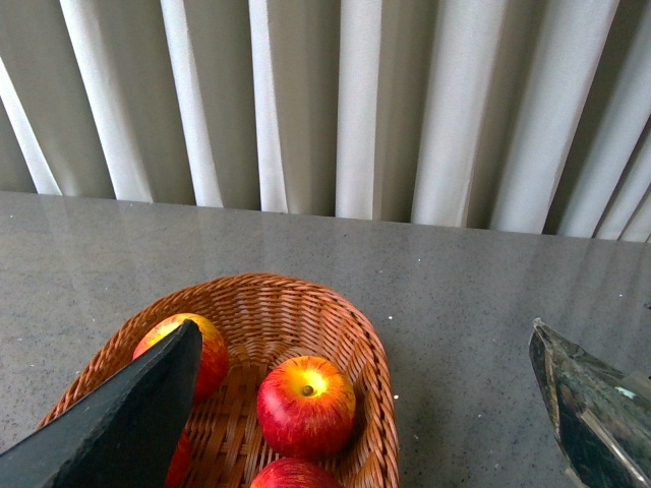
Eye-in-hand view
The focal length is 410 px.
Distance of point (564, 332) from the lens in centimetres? ~45.9 cm
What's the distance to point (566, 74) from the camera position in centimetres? ~52.7 cm
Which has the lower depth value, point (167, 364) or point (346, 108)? point (167, 364)
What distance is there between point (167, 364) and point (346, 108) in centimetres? ~56.2 cm
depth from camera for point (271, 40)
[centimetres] ~51.9 cm
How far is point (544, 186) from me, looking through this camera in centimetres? ~61.8 cm
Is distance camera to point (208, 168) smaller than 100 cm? yes
